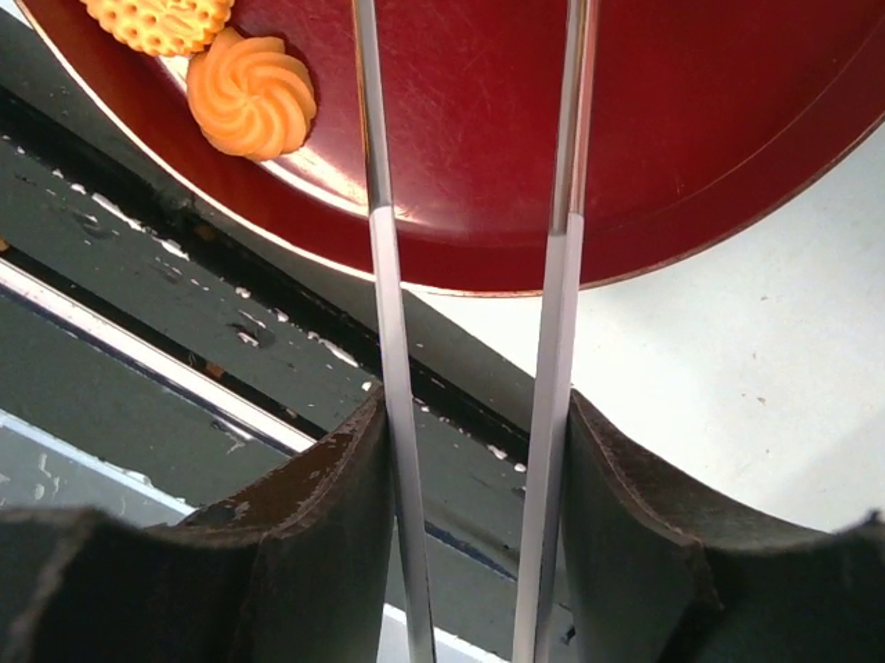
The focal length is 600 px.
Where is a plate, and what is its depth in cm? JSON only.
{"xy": [746, 86], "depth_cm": 20.4}
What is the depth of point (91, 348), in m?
0.249
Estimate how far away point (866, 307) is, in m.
0.248
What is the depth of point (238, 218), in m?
0.200
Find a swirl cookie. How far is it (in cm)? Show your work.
Pixel: (249, 86)
Edges: (186, 83), (315, 108)
Apparent size = sqrt((315 - 186)^2 + (108 - 83)^2) = 131 px
Real size: about 4.1 cm
Distance = focal length * real size / apparent size = 600 * 4.1 / 131 = 18.8 cm
